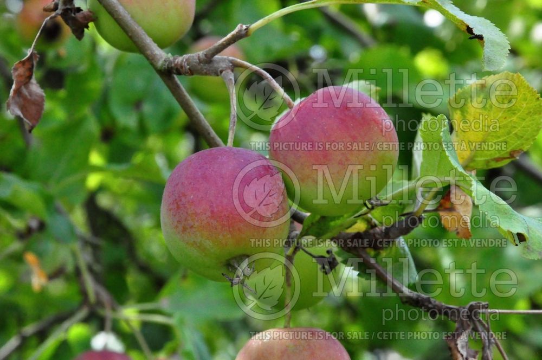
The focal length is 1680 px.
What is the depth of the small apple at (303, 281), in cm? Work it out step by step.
Edges: (243, 304), (331, 249)
Physical size ≈ 4.1 cm
Size in pixels = √((331 - 243)² + (304 - 249)²) = 104 px
Distance from the camera = focal length × physical size / size in pixels = 1680 × 4.1 / 104 = 66.2 cm
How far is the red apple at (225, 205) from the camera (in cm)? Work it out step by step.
Edges: (224, 146), (224, 281)
Physical size ≈ 4.9 cm
Size in pixels = 281 - 146 = 135 px
Distance from the camera = focal length × physical size / size in pixels = 1680 × 4.9 / 135 = 61.0 cm
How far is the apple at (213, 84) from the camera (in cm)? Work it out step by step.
Edges: (216, 36), (216, 103)
Physical size ≈ 4.3 cm
Size in pixels = 103 - 36 = 67 px
Distance from the camera = focal length × physical size / size in pixels = 1680 × 4.3 / 67 = 107.8 cm
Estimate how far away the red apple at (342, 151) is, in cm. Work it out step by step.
Edges: (269, 151), (399, 151)
Physical size ≈ 4.8 cm
Size in pixels = 399 - 269 = 130 px
Distance from the camera = focal length × physical size / size in pixels = 1680 × 4.8 / 130 = 62.0 cm
